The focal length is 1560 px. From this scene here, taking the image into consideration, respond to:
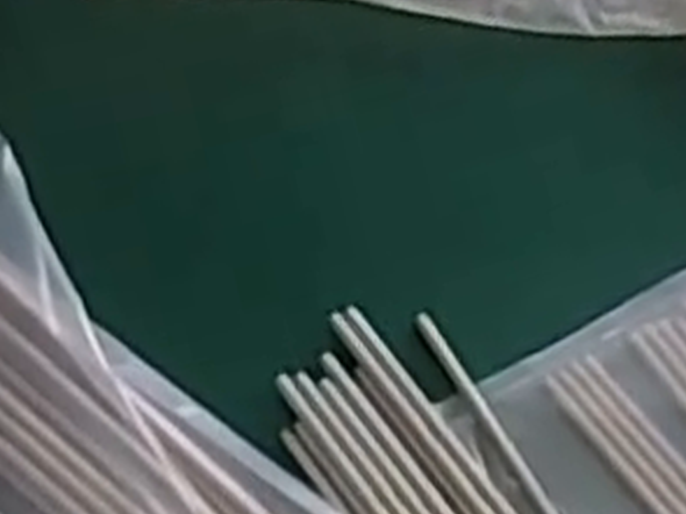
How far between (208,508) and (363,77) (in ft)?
0.70

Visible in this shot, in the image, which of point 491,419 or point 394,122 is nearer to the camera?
point 491,419

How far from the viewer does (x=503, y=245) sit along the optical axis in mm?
650

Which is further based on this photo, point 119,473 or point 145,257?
point 145,257

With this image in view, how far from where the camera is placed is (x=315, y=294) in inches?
25.66

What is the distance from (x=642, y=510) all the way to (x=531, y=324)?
0.10m

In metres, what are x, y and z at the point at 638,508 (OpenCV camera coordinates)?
(0.108, 0.092, 0.564)

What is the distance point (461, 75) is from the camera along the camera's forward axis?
0.67 metres

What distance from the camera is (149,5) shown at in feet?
2.26

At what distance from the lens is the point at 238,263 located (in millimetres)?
658

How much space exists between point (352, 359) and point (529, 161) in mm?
127

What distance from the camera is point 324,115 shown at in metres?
0.67

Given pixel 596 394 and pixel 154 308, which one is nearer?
pixel 596 394

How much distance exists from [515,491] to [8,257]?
0.700ft

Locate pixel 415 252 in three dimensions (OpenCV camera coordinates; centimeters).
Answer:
(3.0, -0.2, 65.3)

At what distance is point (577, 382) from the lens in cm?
59.2

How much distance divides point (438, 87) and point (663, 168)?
103 mm

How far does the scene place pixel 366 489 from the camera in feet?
1.86

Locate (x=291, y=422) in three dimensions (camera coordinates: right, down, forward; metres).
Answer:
(-0.019, 0.061, 0.582)

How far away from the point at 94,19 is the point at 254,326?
0.16 meters

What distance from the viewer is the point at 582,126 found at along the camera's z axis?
66.2 centimetres
